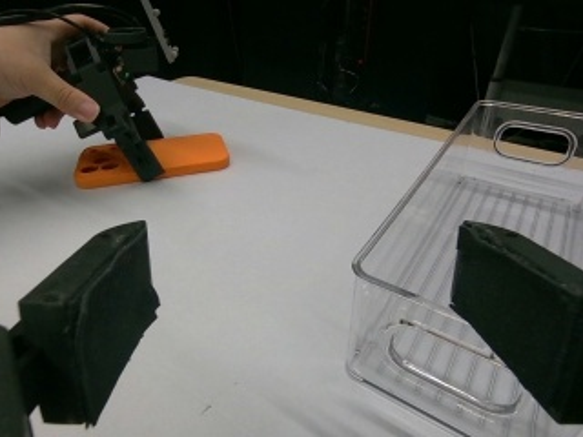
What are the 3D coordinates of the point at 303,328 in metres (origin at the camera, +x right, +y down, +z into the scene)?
(0.007, 0.065, 0.235)

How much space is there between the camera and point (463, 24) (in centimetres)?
161.8

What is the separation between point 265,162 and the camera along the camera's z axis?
0.412 metres

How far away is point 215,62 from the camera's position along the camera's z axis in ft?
5.223

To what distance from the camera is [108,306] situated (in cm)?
7.1

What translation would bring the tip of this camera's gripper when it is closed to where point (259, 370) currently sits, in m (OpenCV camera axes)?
(-0.020, 0.075, 0.099)

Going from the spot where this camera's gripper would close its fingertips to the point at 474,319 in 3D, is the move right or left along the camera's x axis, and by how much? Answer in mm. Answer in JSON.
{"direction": "right", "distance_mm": 41}

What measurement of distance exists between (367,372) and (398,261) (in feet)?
0.221

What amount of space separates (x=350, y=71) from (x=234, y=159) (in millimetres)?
1810

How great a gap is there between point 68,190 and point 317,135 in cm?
27.5

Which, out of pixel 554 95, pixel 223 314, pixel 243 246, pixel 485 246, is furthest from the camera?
pixel 554 95

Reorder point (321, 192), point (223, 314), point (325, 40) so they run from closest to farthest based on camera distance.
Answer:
1. point (223, 314)
2. point (321, 192)
3. point (325, 40)

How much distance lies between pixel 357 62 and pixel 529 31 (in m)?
0.776

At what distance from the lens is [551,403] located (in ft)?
0.241

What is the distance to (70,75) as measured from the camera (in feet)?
1.065

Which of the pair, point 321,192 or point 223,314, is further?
point 321,192

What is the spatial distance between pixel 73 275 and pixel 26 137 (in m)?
0.508

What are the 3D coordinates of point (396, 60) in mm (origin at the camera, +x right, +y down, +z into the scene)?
(478, -724, 1841)

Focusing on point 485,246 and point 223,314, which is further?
point 223,314

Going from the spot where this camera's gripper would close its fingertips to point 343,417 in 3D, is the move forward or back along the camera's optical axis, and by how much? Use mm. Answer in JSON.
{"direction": "forward", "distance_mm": 79}

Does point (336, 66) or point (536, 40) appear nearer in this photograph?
point (536, 40)

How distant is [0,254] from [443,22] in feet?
5.746

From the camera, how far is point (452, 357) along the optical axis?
0.214 m

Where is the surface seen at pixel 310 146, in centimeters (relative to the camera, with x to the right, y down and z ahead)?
(2.1, -8.1, 44.5)

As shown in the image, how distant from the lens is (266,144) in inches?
17.66

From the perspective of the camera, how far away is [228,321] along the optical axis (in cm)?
23.9

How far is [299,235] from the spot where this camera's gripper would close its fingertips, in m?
0.198
